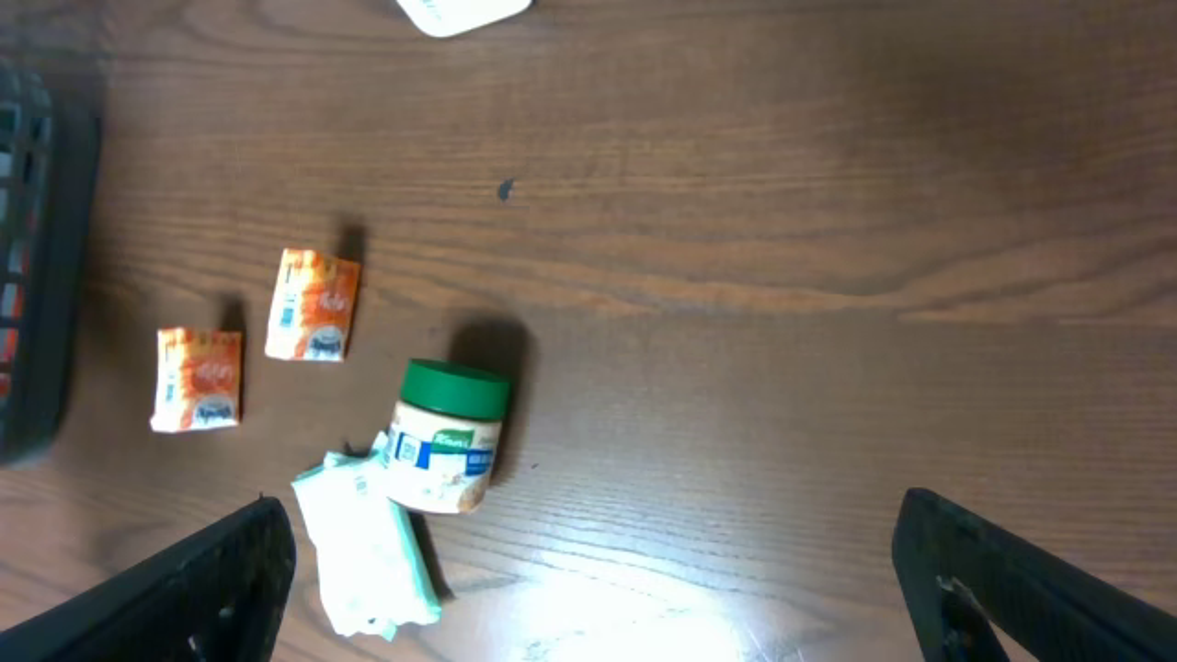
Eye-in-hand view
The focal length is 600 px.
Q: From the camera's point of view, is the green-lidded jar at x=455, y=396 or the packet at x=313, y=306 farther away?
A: packet
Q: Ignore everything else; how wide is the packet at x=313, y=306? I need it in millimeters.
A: 52
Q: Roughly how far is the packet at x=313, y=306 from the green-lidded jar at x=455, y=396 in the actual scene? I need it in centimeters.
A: 13.3
